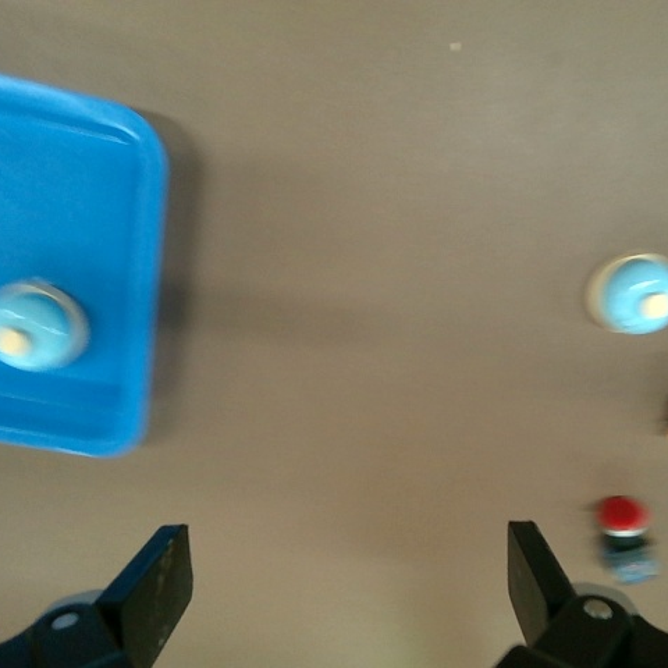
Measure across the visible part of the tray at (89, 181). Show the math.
Real span ≈ 26.3 cm
Opposite edges: (52, 88), (52, 450)
Span in pixels = 450 - 88 = 362 px
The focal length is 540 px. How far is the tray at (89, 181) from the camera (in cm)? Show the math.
Distance from the camera = focal length · real span / span in pixels = 540 · 26.3 / 362 = 39.2 cm
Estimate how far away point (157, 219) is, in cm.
36.7
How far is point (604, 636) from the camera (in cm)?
9.6
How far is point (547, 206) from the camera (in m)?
0.41
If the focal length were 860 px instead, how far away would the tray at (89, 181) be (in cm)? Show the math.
Distance from the camera = focal length · real span / span in pixels = 860 · 26.3 / 362 = 62.5 cm
